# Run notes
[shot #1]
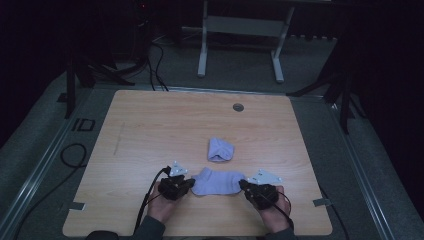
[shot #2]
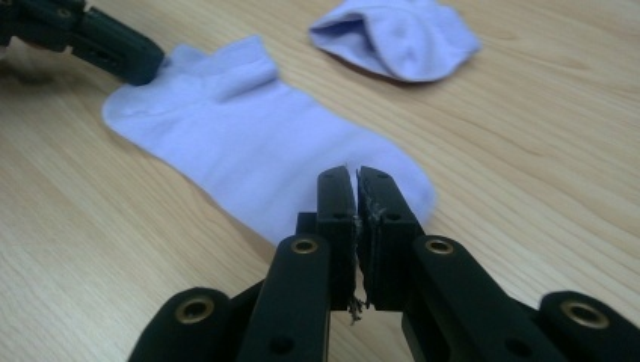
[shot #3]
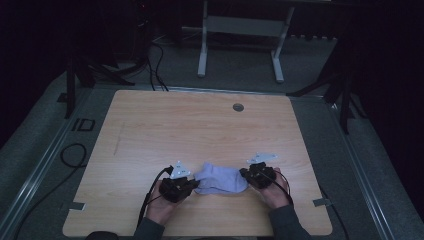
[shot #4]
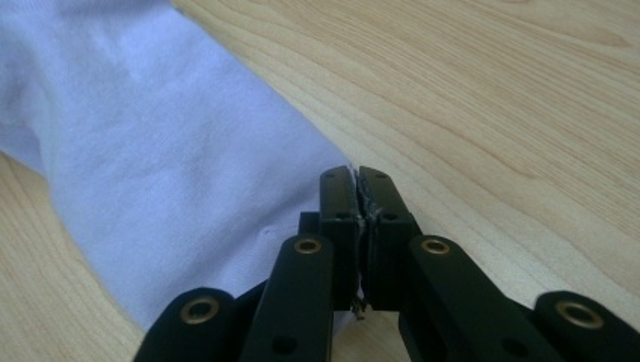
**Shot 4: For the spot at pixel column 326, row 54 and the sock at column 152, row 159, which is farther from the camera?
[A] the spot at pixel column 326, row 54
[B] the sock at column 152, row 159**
[A] the spot at pixel column 326, row 54

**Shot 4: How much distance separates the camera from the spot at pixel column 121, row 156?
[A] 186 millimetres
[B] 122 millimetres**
[B] 122 millimetres

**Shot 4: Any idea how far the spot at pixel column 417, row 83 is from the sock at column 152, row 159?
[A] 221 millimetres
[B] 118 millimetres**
[B] 118 millimetres

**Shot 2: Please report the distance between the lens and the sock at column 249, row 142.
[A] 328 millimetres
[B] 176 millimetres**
[B] 176 millimetres

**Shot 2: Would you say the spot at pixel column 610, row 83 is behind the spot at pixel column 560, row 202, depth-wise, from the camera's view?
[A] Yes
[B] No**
[A] Yes

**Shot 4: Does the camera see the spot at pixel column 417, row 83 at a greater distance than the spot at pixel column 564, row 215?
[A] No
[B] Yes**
[B] Yes

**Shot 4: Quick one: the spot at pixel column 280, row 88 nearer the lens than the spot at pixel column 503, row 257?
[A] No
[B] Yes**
[A] No

